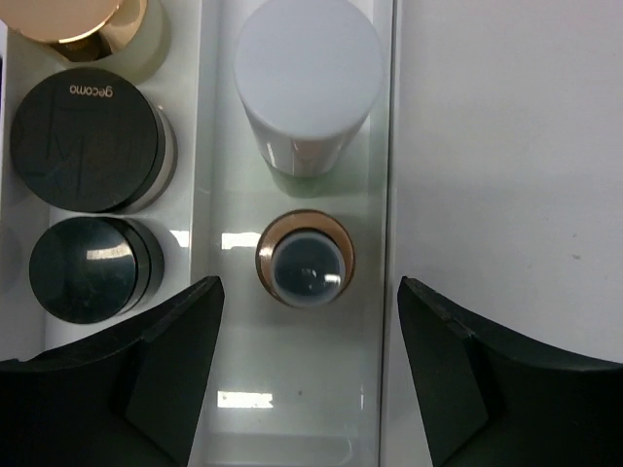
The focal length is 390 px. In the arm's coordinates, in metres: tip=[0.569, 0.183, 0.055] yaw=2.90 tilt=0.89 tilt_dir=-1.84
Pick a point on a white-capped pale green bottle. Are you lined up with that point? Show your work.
White-capped pale green bottle: pixel (310, 83)
Spot straight below the gripper: (306, 277)
Gap right in the picture ≈ -0.001 m
Gap up in the picture ≈ 0.048 m
Picture right, in the arm's axes = (cos(yaw), sin(yaw)) = (cos(2.90), sin(2.90)) = (-0.971, 0.239)
Picture up, in the arm's axes = (-sin(yaw), cos(yaw)) = (-0.239, -0.971)
Move = gap right · picture right + gap up · picture up = -0.001 · (-0.971, 0.239) + 0.048 · (-0.239, -0.971) = (-0.011, -0.047) m
Goal = tip + move = (0.569, 0.183) + (-0.011, -0.047) = (0.558, 0.136) m
Distance to move = √((-0.011)² + (-0.047)²) = 0.048 m
Lined up (within 0.02 m)? 0.048 ≥ 0.02, so no
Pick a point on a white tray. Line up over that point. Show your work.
White tray: pixel (366, 214)
Spot straight below the gripper: (306, 277)
Gap right in the picture ≈ 0.029 m
Gap up in the picture ≈ 0.031 m
Picture right, in the arm's axes = (cos(yaw), sin(yaw)) = (cos(2.90), sin(2.90)) = (-0.971, 0.239)
Picture up, in the arm's axes = (-sin(yaw), cos(yaw)) = (-0.239, -0.971)
Move = gap right · picture right + gap up · picture up = 0.029 · (-0.971, 0.239) + 0.031 · (-0.239, -0.971) = (-0.036, -0.023) m
Goal = tip + move = (0.569, 0.183) + (-0.036, -0.023) = (0.533, 0.160) m
Distance to move = √((-0.036)² + (-0.023)²) = 0.043 m
Already lined up (within 0.02 m)? 0.043 ≥ 0.02, so no
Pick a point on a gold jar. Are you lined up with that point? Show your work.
Gold jar: pixel (83, 19)
Spot straight below the gripper: (306, 277)
Gap right in the picture ≈ -0.086 m
Gap up in the picture ≈ 0.102 m
Picture right, in the arm's axes = (cos(yaw), sin(yaw)) = (cos(2.90), sin(2.90)) = (-0.971, 0.239)
Picture up, in the arm's axes = (-sin(yaw), cos(yaw)) = (-0.239, -0.971)
Move = gap right · picture right + gap up · picture up = -0.086 · (-0.971, 0.239) + 0.102 · (-0.239, -0.971) = (0.059, -0.120) m
Goal = tip + move = (0.569, 0.183) + (0.059, -0.120) = (0.628, 0.063) m
Distance to move = √(0.059² + (-0.120)²) = 0.134 m
Lined up (within 0.02 m)? 0.134 ≥ 0.02, so no
